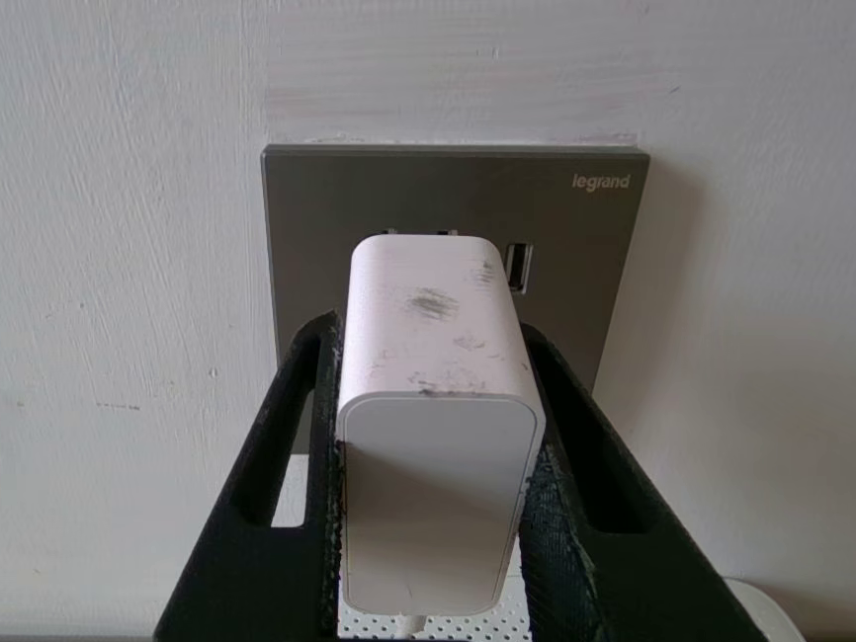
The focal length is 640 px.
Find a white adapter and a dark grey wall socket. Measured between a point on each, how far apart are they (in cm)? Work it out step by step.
White adapter: pixel (434, 415), depth ≈ 8.7 cm
Dark grey wall socket: pixel (345, 206), depth ≈ 14.4 cm
Difference in the image plane ≈ 4.5 cm
Depth difference = 14.4 - 8.7 = 5.7 cm
Total distance = √(difference in the image plane² + depth difference²) = √(4.5² + 5.7²) = 7.3 cm
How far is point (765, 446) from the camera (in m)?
0.191
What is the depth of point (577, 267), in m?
0.154
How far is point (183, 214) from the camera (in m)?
0.153
